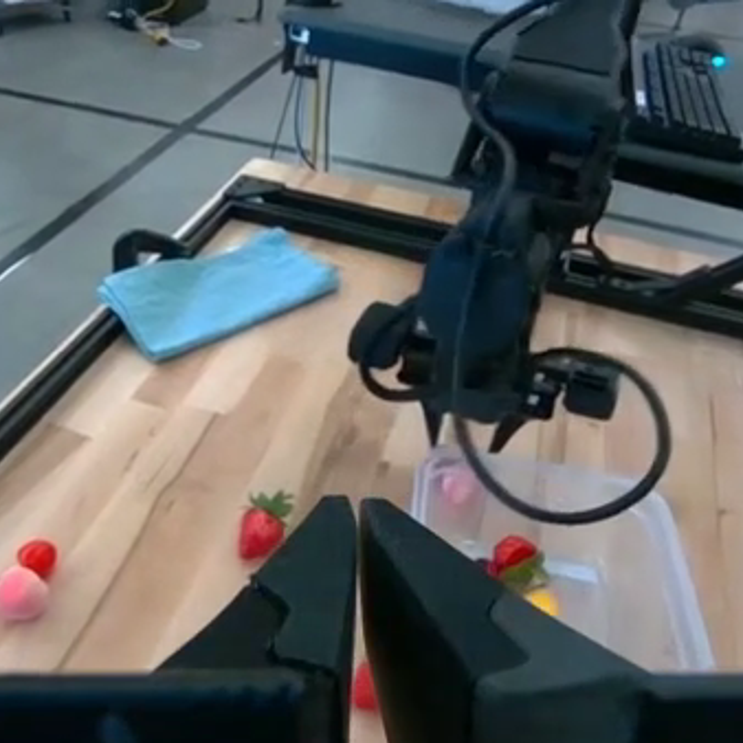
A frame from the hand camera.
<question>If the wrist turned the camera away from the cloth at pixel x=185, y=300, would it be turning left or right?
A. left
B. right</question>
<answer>B. right</answer>
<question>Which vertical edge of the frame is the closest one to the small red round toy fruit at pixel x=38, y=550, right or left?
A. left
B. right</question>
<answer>A. left</answer>
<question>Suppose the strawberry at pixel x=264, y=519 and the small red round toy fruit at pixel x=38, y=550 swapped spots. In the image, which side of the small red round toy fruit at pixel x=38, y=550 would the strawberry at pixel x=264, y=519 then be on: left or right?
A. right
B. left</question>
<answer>B. left</answer>
